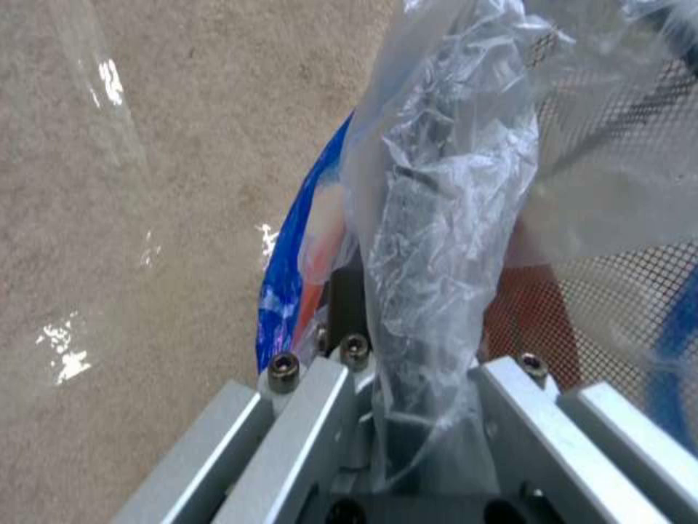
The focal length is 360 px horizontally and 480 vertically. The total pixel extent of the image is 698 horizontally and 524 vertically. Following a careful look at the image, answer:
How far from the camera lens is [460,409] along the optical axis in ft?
0.297

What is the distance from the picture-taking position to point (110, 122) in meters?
0.390

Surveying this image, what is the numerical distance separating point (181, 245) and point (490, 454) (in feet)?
1.211

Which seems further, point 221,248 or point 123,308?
point 221,248

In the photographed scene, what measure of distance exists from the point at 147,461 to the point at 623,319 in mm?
385

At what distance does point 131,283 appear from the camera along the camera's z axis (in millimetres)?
358

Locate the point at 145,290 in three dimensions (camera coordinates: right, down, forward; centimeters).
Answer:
(-20.8, 2.3, 36.1)

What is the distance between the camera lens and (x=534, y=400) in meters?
0.079

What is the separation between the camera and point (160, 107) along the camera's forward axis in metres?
0.413

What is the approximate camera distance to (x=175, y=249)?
0.381 metres

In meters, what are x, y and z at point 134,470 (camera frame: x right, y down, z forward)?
(-0.196, 0.144, 0.322)

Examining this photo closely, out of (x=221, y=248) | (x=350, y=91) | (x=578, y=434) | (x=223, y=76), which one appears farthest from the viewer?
(x=350, y=91)

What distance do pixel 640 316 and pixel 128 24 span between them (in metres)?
0.543

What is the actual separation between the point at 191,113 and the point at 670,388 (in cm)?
47.1

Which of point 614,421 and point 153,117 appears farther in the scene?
point 153,117

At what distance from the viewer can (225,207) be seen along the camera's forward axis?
41.1 centimetres

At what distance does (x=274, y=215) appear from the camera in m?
0.428
